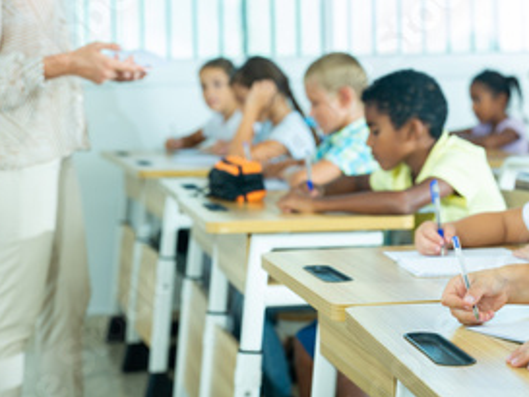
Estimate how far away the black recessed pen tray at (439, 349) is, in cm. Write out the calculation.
Endpoints: (404, 335), (475, 362)
Actual size ≈ 8.5 cm
Apparent size = √((475 − 404)² + (362 − 335)²) = 76 px
Focal length ≈ 1160 px
Depth = focal length × actual size ÷ apparent size = 1160 × 8.5 ÷ 76 = 129.7 cm
